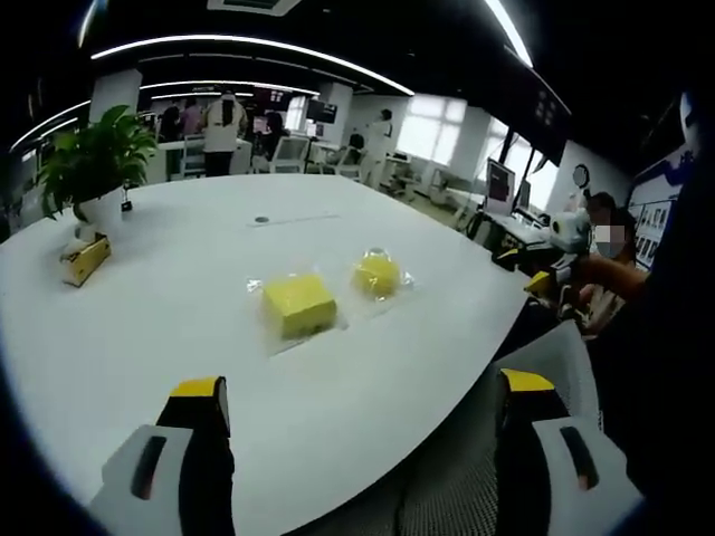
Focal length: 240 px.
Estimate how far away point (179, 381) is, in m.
0.187
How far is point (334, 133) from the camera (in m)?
5.905
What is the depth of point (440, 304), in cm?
44.5
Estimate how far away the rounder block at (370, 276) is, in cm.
43.2
